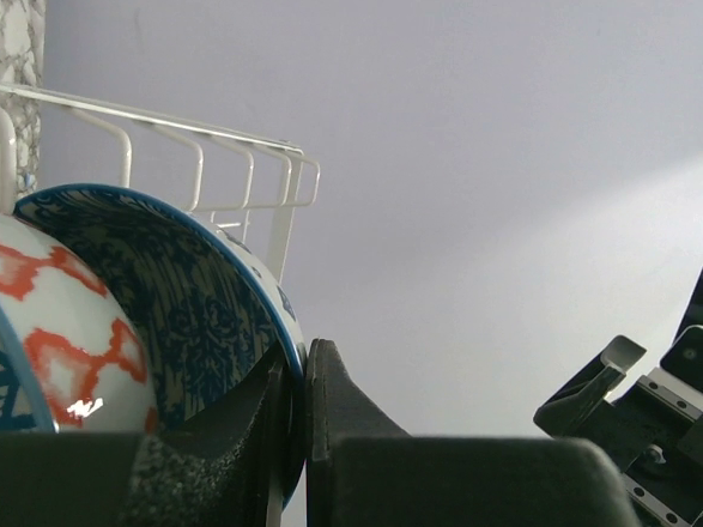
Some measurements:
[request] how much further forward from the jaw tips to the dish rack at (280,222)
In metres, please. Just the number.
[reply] 0.163
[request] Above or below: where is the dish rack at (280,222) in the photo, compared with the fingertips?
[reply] above
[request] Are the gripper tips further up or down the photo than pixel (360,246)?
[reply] down
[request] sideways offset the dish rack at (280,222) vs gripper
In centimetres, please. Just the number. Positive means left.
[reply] 2.1
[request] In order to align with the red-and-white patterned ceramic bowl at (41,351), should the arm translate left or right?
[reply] left
